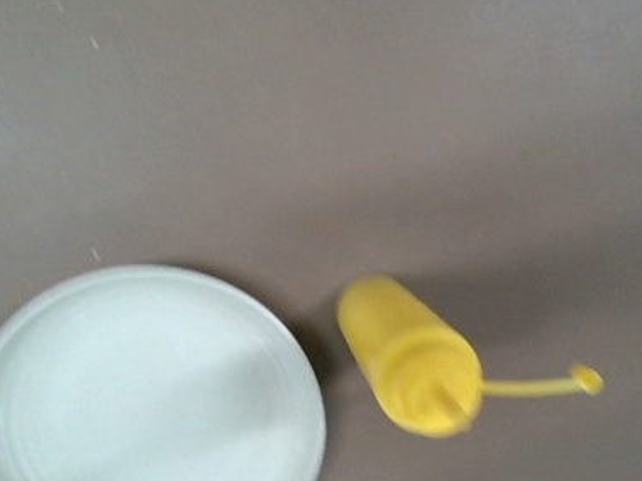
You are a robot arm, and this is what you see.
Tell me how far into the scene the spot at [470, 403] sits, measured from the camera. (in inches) 11.0 inches.
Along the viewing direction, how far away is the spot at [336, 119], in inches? 15.5 inches.
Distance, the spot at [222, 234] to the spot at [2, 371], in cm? 14.1 centimeters.
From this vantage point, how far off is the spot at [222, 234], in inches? 15.5 inches.
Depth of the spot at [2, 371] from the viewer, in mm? 370 millimeters.
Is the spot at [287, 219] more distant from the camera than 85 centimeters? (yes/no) No.
